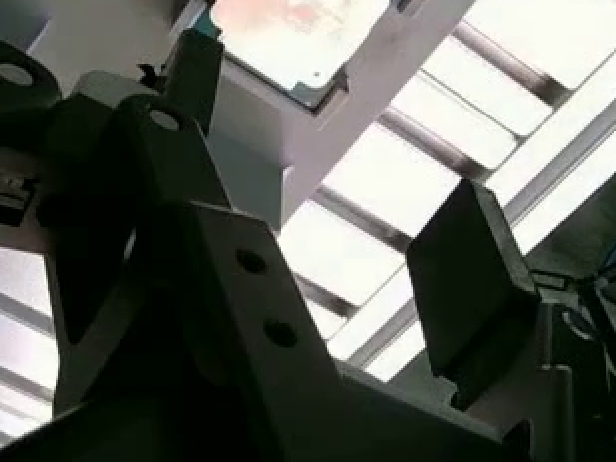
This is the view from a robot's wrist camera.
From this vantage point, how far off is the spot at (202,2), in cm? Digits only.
23.3
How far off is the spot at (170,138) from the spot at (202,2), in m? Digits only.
0.139
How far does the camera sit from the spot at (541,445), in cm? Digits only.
9.1
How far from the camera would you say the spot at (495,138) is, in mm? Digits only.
284
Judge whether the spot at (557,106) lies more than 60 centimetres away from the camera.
No
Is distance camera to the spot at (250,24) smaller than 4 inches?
No
